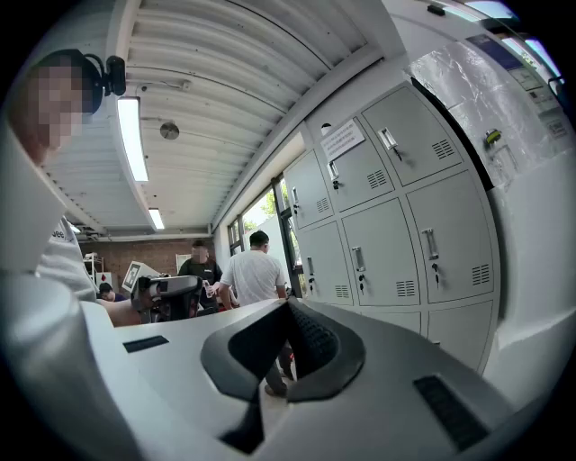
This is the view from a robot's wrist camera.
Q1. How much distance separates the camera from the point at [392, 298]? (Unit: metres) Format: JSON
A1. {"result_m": 0.44}

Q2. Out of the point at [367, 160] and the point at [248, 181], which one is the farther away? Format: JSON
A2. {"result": "point at [248, 181]"}

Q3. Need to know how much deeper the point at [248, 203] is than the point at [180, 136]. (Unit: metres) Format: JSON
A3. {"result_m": 1.70}

